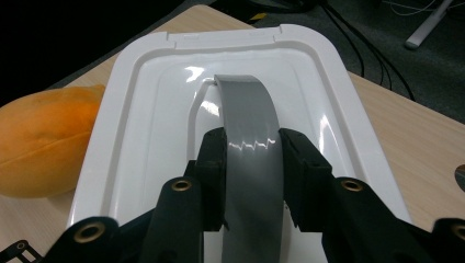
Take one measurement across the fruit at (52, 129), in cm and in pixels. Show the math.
True size ≈ 10.7 cm
Opposite edges: (52, 90), (52, 195)
Apparent size = 195 - 90 = 105 px
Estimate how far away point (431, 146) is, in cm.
31.6
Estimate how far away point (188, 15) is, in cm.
49.3
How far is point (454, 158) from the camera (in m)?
0.31
